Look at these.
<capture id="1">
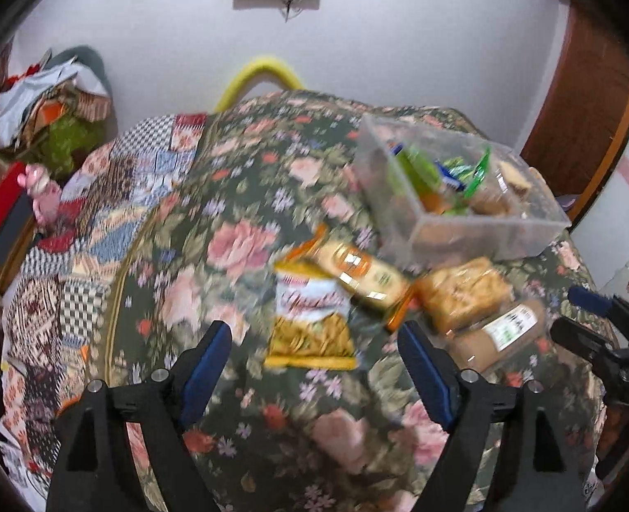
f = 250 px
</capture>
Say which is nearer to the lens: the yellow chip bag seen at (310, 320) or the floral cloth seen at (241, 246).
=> yellow chip bag
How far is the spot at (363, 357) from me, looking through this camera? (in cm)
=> 17.8
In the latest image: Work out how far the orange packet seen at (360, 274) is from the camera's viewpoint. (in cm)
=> 19.0
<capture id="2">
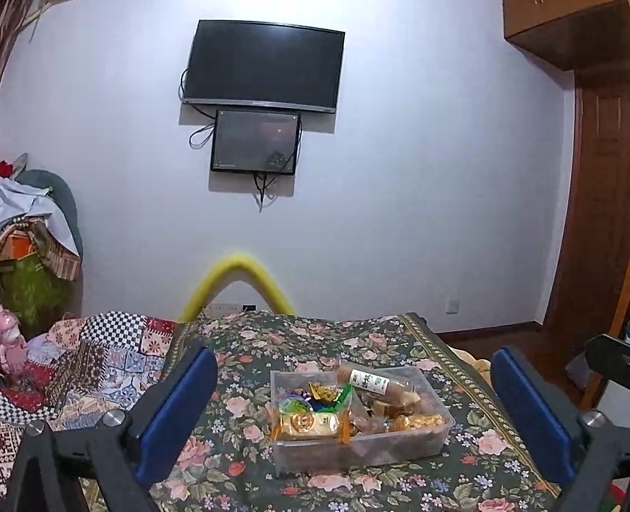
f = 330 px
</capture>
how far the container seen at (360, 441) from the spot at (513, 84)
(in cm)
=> 216.6
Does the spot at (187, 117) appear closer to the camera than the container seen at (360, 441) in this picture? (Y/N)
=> N
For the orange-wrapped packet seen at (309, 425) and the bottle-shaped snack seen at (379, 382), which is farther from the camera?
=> bottle-shaped snack
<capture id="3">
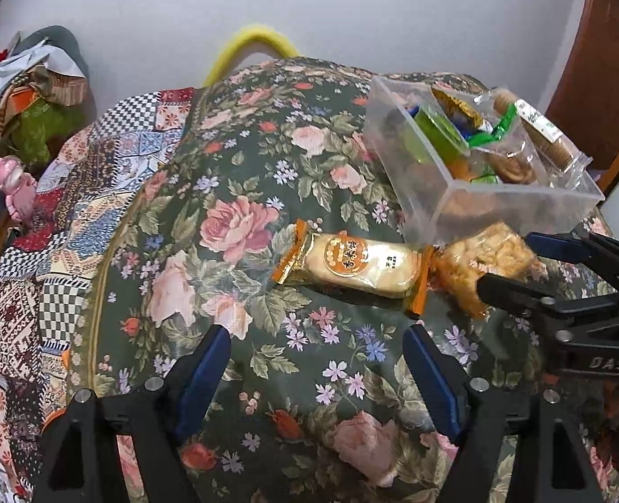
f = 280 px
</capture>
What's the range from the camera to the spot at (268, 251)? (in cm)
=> 20.3
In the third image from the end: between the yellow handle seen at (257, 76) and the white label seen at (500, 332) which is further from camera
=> yellow handle
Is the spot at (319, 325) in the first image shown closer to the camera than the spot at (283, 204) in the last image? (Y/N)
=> Y
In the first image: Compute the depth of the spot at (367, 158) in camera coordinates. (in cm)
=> 25.0
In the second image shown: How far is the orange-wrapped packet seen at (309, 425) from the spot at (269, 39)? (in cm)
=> 154.0
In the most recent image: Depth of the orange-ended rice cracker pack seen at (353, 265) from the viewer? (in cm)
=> 17.4
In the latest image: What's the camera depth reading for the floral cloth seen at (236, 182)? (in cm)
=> 23.0
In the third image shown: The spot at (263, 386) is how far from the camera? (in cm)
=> 14.9
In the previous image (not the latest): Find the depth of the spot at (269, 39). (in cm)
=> 129.5
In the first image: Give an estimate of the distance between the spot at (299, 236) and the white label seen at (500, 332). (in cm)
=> 19.4
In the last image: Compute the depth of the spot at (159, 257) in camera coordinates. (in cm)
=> 21.3
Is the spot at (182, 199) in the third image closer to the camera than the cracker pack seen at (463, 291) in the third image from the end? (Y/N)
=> N
